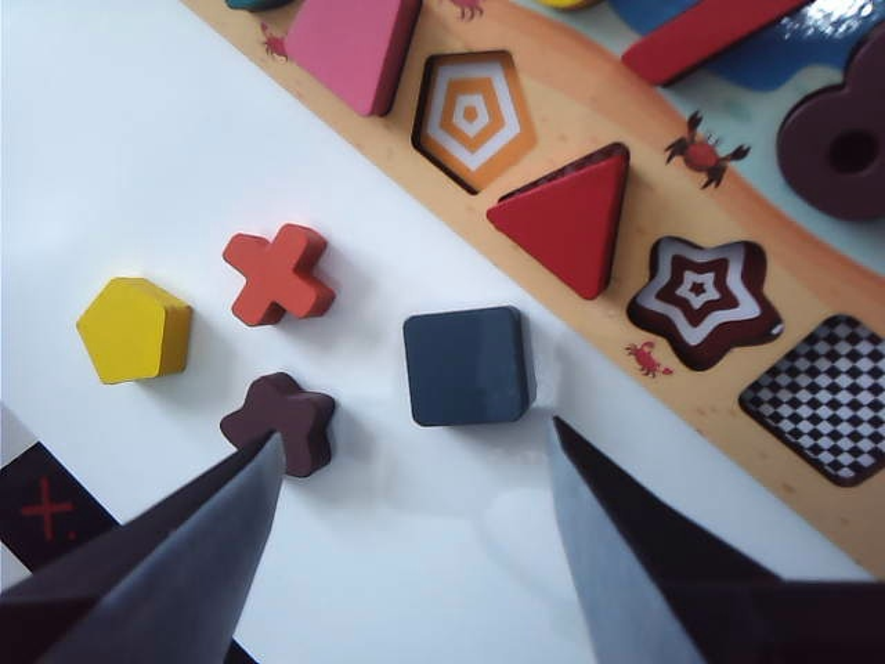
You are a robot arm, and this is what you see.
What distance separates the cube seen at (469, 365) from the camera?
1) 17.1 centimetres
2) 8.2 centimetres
1) 17.1 centimetres
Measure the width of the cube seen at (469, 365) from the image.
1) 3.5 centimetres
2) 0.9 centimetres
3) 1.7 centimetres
1) 3.5 centimetres
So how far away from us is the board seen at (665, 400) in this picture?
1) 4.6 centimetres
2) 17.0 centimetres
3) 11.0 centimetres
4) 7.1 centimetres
2) 17.0 centimetres
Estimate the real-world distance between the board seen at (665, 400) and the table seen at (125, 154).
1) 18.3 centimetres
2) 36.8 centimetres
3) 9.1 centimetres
1) 18.3 centimetres
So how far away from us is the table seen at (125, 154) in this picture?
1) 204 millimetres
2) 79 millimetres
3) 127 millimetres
1) 204 millimetres
